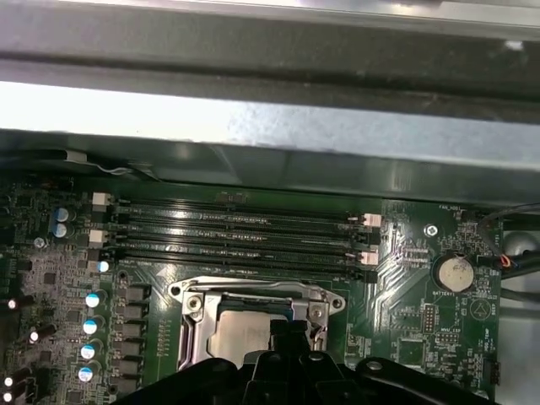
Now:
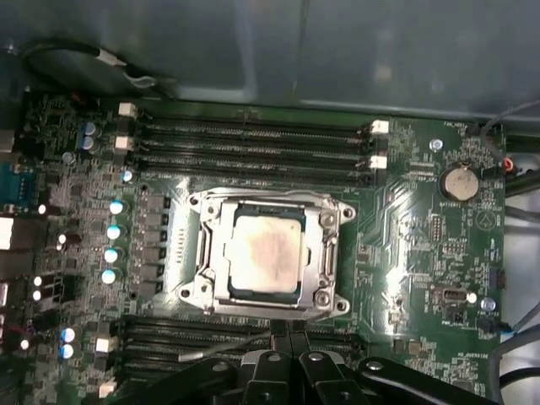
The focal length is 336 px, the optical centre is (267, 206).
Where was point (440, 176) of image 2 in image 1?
[433, 263]
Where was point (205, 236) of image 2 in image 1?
[187, 330]
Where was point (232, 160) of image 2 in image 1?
[215, 247]
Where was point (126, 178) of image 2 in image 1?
[102, 269]
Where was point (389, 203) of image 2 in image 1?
[380, 292]
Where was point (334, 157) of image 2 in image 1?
[323, 244]
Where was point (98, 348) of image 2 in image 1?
out of view
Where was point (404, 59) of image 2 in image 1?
[398, 178]
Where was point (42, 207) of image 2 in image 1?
[12, 302]
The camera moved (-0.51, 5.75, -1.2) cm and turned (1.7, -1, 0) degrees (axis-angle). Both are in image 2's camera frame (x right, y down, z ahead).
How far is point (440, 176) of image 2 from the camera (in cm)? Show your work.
In image 1: (433, 263)
Lens distortion: small
Corrected for the turn = (433, 263) rotated by (-1.7, 1, 0) degrees = (441, 274)
Parallax in y = 274 - 176 = 98 px
Pixels from centre = 274 - 206 = 68 px
Depth = (focal length × move down - pixels from centre × move ahead) / parallax = (336 × 5.75 - 68 × (-1.2)) / 98 = (1932 - (-81.6)) / 98 = 2013.6 / 98 = 20.5 cm
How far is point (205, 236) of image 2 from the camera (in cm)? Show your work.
In image 1: (187, 330)
Lens distortion: small
Corrected for the turn = (187, 330) rotated by (-1.7, 1, 0) degrees = (192, 341)
Parallax in y = 341 - 236 = 105 px
Pixels from centre = 341 - 206 = 135 px
Depth = (focal length × move down - pixels from centre × move ahead) / parallax = (336 × 5.75 - 135 × (-1.2)) / 105 = (1932 - (-162)) / 105 = 2094 / 105 = 19.9 cm
